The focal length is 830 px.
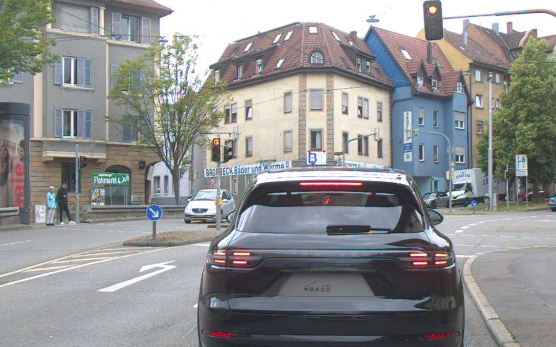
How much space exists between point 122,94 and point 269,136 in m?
22.2

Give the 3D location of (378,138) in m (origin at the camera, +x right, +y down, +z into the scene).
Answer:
(7.98, -2.63, 65.37)

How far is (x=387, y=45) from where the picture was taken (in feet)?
261

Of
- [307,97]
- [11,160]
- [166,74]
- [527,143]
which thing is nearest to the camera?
[11,160]

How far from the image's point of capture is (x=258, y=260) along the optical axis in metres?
5.65

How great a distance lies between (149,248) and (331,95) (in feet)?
164

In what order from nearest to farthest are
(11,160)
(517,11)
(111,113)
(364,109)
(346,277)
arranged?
1. (346,277)
2. (517,11)
3. (11,160)
4. (111,113)
5. (364,109)

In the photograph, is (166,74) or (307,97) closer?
(166,74)

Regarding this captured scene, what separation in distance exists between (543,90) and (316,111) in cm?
1835

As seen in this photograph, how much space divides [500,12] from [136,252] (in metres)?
10.9

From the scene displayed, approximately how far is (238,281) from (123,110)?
5282cm

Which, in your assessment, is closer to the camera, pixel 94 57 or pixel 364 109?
pixel 94 57

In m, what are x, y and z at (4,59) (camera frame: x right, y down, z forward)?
(-9.59, -3.83, 29.77)

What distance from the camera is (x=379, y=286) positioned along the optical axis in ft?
17.6

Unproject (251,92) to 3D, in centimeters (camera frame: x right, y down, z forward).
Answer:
(-236, -703, 7512)

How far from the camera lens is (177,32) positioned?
177 feet

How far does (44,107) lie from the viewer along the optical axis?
2117 inches

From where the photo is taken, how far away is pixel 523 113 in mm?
63269

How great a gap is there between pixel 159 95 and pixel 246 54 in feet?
98.1

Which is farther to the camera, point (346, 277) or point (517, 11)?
point (517, 11)

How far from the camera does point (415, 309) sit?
552cm

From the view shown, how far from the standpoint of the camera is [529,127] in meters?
62.2

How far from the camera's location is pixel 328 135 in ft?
227
